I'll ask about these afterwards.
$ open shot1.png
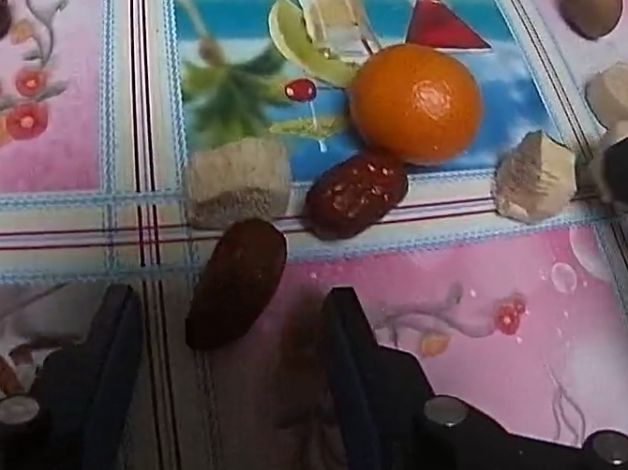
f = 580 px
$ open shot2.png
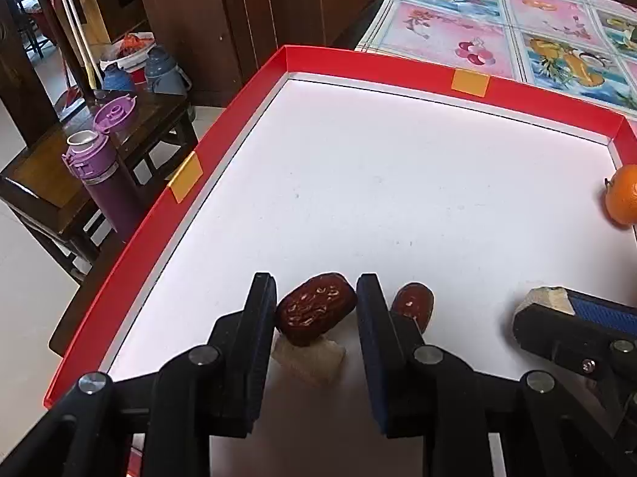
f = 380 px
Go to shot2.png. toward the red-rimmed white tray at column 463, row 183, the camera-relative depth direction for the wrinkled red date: farther
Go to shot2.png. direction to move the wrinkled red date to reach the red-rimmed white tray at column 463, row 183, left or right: right
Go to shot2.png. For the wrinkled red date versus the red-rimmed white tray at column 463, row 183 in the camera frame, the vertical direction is down.
